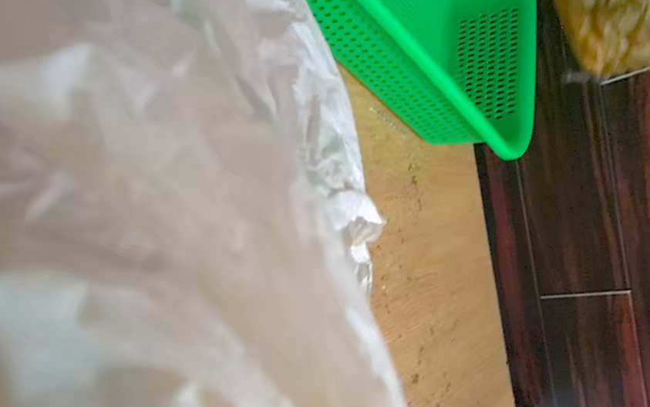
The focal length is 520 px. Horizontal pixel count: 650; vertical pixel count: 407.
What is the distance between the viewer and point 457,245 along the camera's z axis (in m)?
0.584

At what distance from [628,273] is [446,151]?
250 millimetres

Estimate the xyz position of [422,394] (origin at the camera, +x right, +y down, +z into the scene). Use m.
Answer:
(0.098, 0.178, 0.490)

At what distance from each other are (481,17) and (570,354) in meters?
0.398

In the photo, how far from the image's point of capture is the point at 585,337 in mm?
606

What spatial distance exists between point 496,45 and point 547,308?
1.005 feet

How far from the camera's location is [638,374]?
0.568m

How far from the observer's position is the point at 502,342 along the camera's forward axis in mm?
629

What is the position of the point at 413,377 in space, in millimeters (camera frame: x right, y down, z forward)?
(88, 159, 484)

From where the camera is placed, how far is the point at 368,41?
40.6 centimetres

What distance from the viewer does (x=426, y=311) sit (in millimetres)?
518

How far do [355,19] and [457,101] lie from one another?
10.4 cm

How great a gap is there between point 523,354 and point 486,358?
95 millimetres

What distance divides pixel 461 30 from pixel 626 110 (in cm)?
20.4

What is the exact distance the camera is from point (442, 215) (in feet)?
1.861

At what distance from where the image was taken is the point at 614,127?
1.898ft

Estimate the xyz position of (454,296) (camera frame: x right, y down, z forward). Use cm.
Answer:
(14.7, 9.9, 56.5)

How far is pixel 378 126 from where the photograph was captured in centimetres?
50.1
